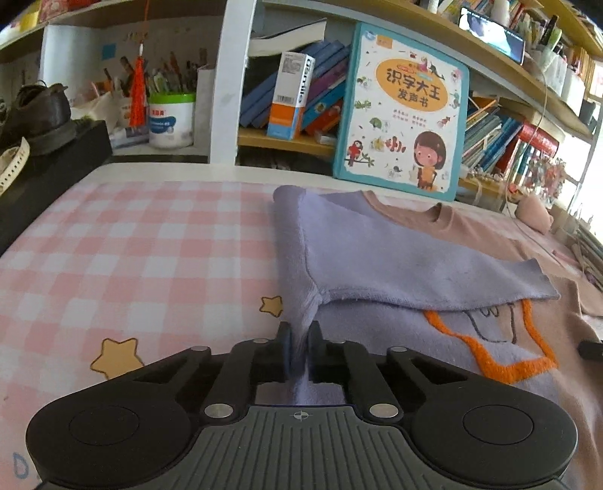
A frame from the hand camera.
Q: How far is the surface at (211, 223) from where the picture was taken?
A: About 26 centimeters.
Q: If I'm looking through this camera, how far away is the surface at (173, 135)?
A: Close to 41 centimeters.
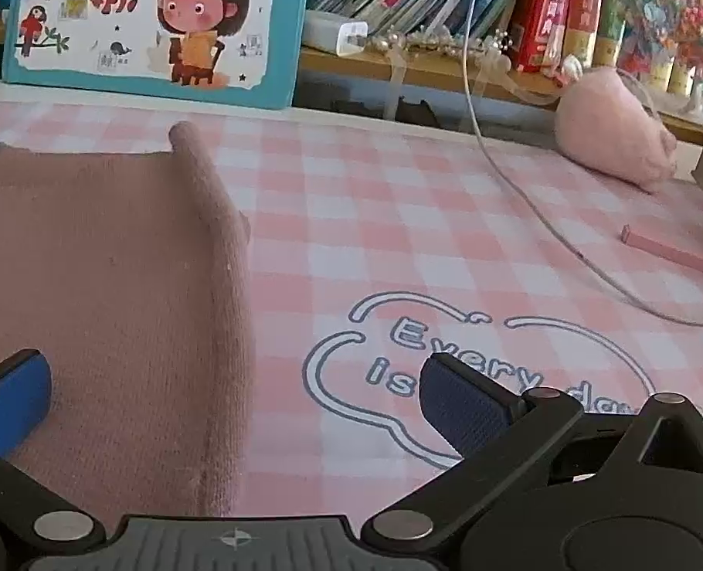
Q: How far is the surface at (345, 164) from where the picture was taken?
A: About 36 centimeters.
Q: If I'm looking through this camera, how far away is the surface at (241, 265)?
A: Close to 17 centimeters.
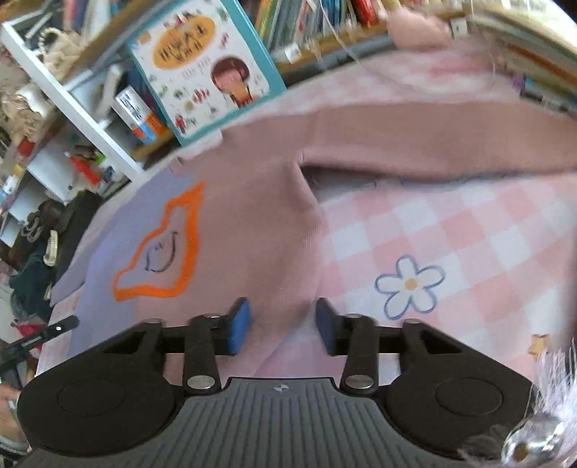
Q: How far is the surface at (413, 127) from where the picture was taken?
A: About 21 centimeters.
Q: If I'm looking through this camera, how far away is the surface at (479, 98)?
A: Close to 20 centimeters.
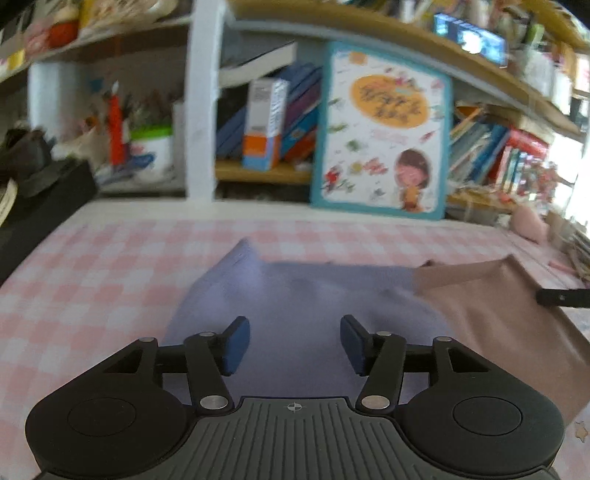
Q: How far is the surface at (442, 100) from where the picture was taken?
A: About 39 centimeters.
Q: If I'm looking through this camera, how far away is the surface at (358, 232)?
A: Close to 37 centimeters.
